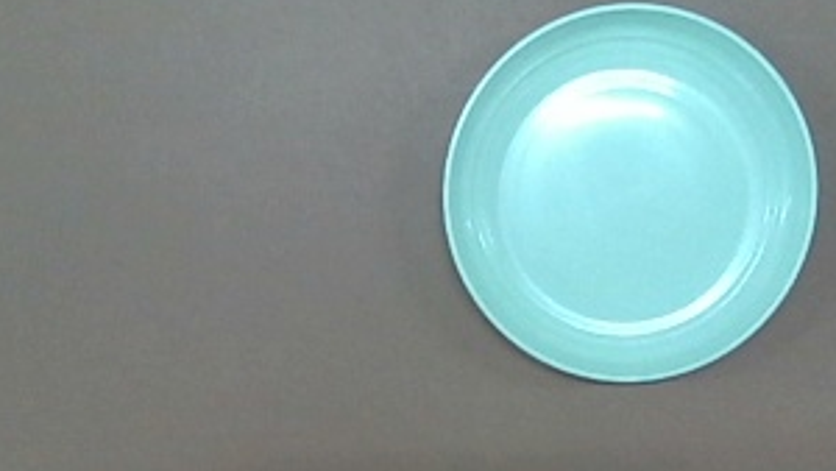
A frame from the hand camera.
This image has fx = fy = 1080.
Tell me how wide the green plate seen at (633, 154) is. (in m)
0.20
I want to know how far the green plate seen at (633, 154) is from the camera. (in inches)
23
